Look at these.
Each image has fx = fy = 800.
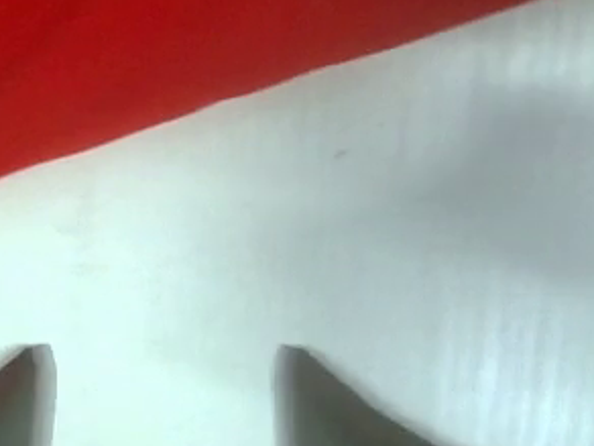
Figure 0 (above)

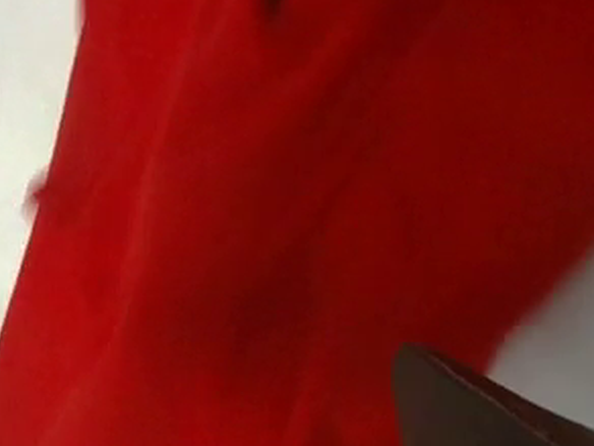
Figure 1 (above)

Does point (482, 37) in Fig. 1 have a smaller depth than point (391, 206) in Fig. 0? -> Yes
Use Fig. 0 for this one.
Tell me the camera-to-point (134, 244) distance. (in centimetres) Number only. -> 26
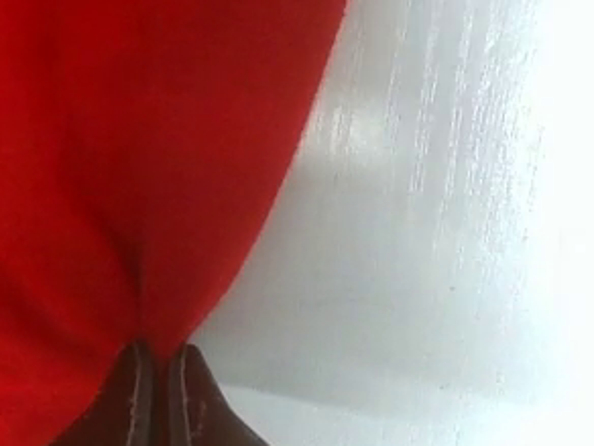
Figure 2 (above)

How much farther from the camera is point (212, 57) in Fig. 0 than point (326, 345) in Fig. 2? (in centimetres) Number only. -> 9
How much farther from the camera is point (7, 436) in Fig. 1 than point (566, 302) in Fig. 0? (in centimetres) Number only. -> 7
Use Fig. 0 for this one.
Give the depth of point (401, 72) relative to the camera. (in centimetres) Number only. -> 22
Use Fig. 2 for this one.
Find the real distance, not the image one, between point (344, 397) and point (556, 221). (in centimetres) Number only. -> 5
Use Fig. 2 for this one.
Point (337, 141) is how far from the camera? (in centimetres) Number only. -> 14
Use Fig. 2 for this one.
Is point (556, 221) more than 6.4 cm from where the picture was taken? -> Yes
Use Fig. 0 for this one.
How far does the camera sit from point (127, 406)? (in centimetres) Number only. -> 27
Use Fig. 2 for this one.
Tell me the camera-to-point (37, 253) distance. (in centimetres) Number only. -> 15
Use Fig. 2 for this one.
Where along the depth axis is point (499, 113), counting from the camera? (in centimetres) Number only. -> 14
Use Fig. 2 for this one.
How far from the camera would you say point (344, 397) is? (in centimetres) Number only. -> 15
